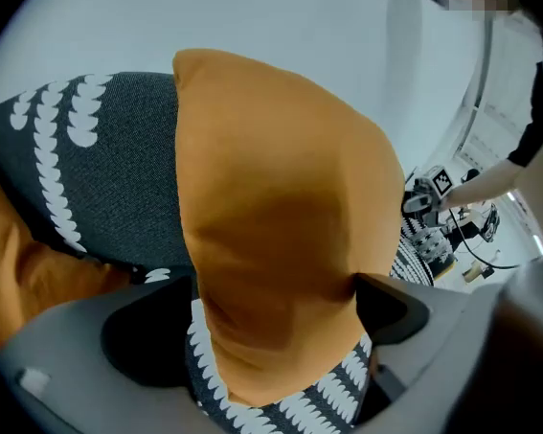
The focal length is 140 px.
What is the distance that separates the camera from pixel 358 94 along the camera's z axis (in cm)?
26.3

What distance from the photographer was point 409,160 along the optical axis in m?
0.685

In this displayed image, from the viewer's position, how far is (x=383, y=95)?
0.919ft

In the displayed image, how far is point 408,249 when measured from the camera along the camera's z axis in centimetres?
60.7

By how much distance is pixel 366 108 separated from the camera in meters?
0.302

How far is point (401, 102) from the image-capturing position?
31.6 centimetres

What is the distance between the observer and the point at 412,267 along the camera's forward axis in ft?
1.595

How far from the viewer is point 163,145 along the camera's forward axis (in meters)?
0.150
